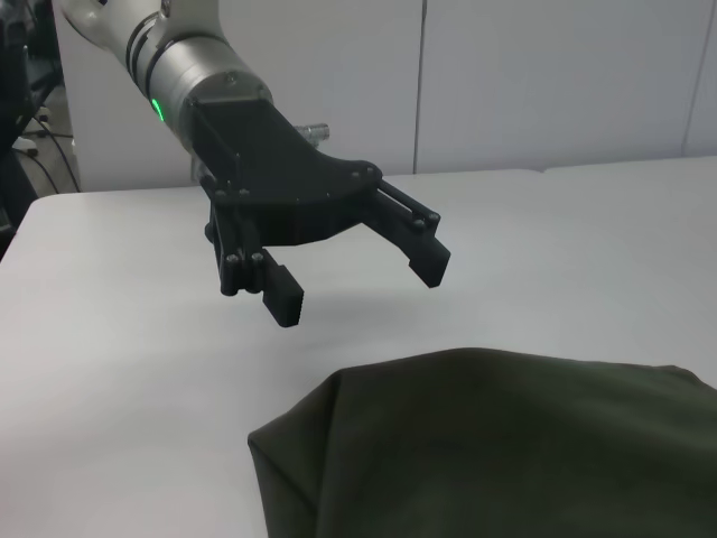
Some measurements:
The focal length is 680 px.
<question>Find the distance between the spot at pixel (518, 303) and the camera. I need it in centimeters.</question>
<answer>~53.4 centimeters</answer>
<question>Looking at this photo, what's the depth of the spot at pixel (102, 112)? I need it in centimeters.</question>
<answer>~75.5 centimeters</answer>
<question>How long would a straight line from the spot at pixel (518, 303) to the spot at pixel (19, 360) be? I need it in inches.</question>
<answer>~14.1 inches</answer>
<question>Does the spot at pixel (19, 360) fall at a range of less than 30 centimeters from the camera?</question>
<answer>No</answer>
